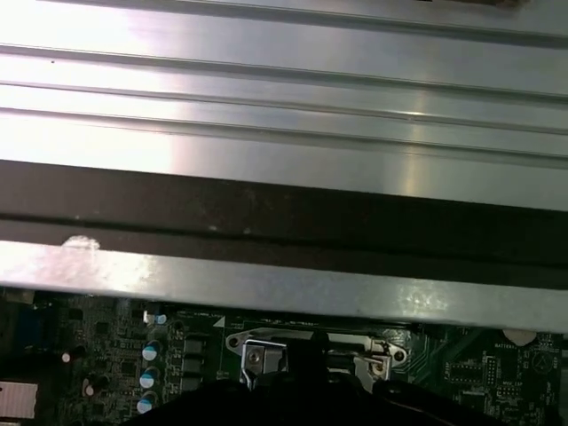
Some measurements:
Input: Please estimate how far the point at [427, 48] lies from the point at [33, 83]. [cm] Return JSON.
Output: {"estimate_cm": 24.9}
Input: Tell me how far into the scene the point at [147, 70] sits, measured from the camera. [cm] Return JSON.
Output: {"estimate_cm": 21.7}
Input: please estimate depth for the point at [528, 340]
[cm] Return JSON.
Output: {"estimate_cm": 19.9}
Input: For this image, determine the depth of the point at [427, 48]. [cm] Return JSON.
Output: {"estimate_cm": 22.6}
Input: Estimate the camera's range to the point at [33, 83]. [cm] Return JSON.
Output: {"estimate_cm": 21.4}
